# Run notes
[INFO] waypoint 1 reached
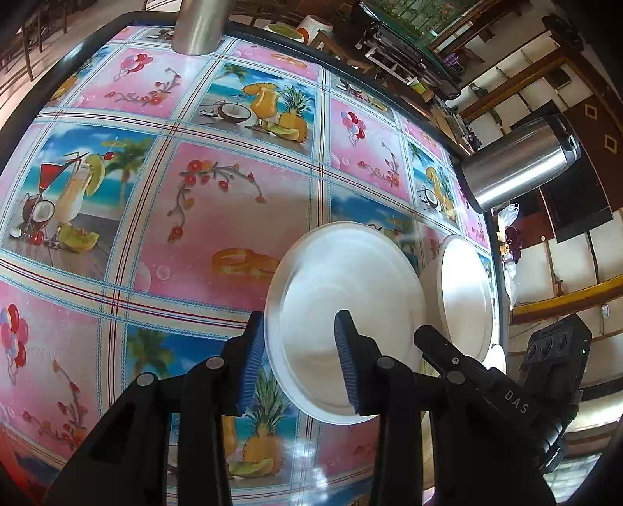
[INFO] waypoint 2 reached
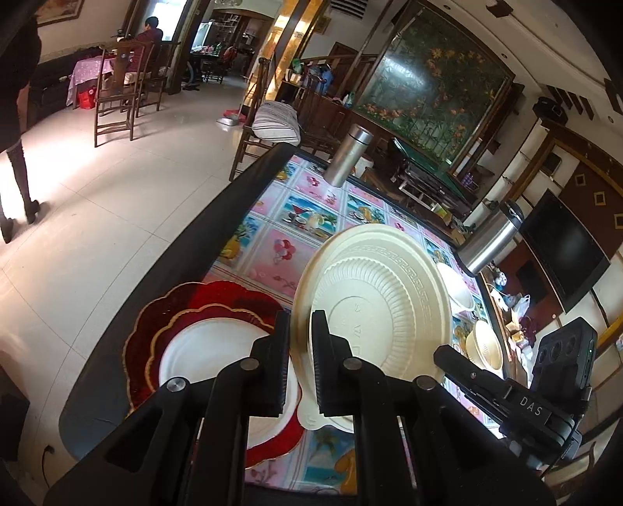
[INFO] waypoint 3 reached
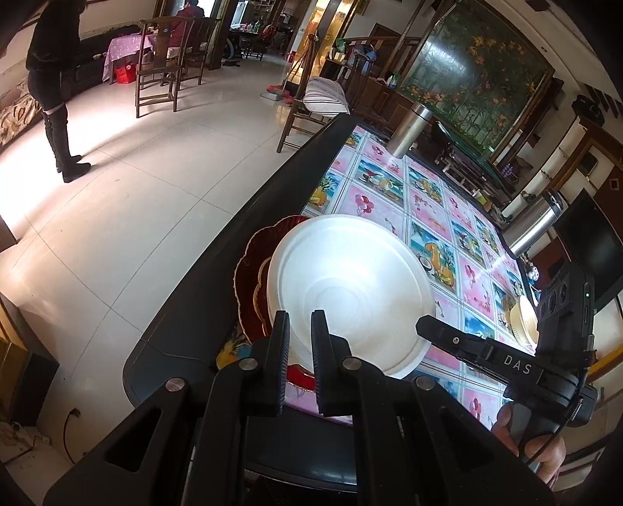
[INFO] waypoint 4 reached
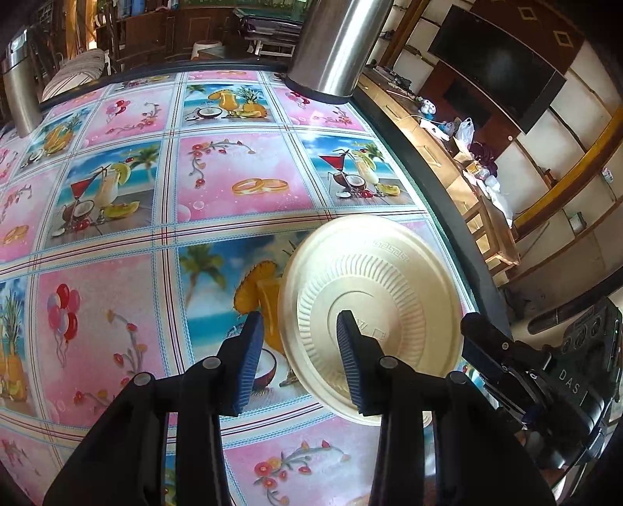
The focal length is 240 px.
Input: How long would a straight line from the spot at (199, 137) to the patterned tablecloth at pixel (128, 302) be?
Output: approx. 7.5 inches
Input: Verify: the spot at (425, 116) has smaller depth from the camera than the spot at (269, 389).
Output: no
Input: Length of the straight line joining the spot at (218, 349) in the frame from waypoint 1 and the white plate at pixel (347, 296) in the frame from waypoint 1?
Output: approx. 4.0 inches
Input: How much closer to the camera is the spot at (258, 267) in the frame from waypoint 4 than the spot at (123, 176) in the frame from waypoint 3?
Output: 39.9 inches
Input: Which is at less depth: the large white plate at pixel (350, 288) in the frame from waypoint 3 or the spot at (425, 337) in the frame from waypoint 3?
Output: the spot at (425, 337) in the frame from waypoint 3
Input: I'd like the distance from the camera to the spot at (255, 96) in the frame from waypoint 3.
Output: approx. 99.4 inches
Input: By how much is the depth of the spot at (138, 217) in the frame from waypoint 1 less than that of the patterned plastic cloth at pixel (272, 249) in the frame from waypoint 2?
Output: 10.4 inches
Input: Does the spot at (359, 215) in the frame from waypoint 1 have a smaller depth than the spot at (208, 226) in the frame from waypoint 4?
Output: no
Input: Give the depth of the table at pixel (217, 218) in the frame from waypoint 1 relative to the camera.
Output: approx. 6.6 inches
